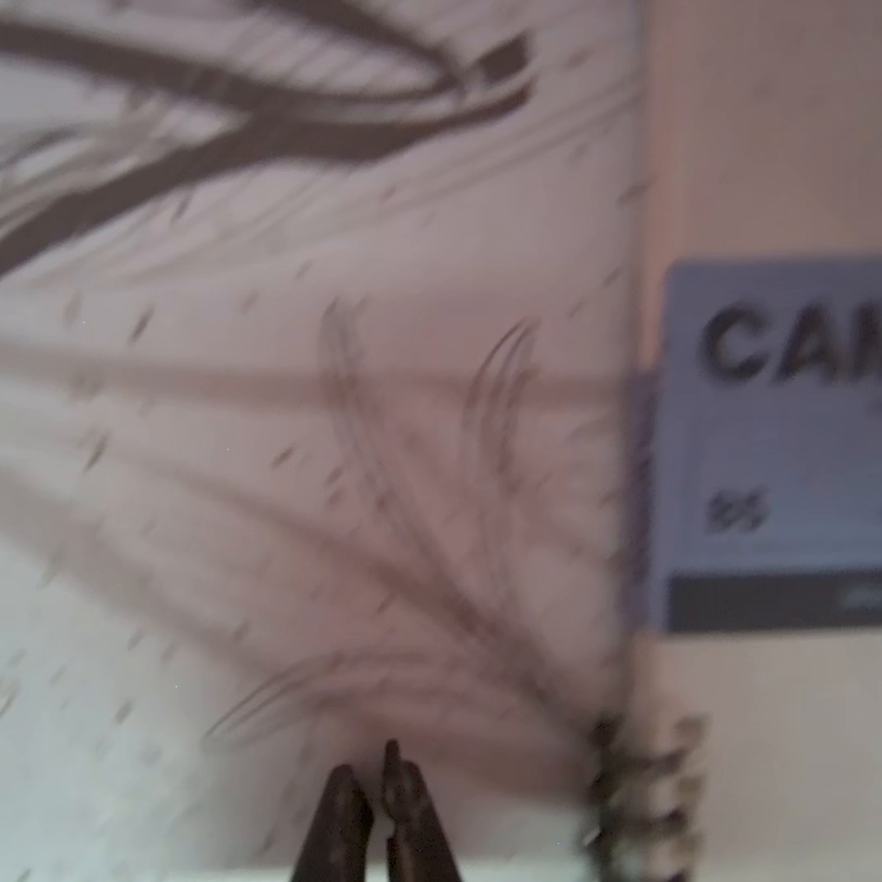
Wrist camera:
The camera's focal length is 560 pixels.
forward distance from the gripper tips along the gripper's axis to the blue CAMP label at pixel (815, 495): 22 millimeters
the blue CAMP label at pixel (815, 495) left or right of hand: right
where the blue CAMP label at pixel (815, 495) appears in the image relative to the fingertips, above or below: above
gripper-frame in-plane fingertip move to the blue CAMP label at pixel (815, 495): right: 75 millimeters / up: 44 millimeters
